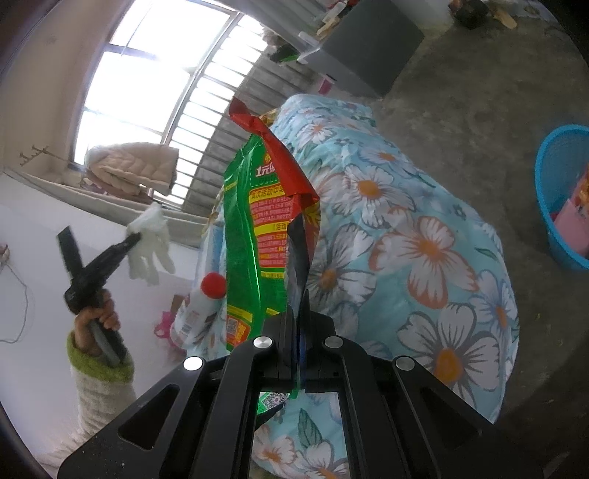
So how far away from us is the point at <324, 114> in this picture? It's 29.0 centimeters away.
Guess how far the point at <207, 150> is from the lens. Its depth is about 207.9 centimeters.
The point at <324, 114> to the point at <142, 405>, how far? Around 35.0 centimeters.
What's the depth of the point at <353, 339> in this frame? Looks like 11.9 centimeters.
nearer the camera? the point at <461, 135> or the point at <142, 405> The point at <142, 405>, by the look of it.
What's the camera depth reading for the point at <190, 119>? The camera is 180.6 centimeters from the point at <190, 119>.
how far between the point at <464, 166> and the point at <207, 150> ~226.0 centimeters
